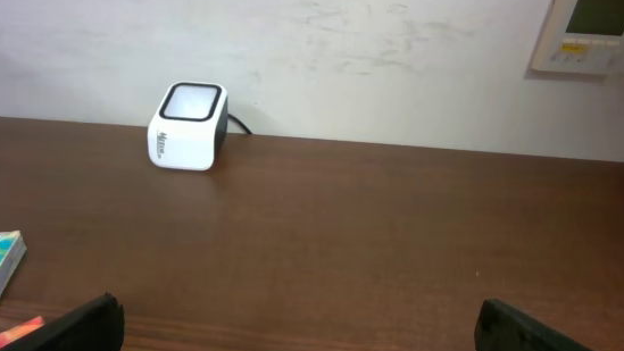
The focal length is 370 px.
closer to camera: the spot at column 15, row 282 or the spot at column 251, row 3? The spot at column 15, row 282.
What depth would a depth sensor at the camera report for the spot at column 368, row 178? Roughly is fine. Approx. 21 inches.
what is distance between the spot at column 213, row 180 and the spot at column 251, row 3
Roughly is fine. Approx. 11 inches.
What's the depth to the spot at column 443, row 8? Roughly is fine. Approx. 22 inches.
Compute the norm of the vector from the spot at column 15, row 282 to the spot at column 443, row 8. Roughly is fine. Approx. 24 inches.
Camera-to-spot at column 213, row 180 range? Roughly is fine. Approx. 19 inches.
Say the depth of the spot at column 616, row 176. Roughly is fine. Approx. 23 inches.
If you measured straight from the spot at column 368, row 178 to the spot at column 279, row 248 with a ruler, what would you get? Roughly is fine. Approx. 8 inches.
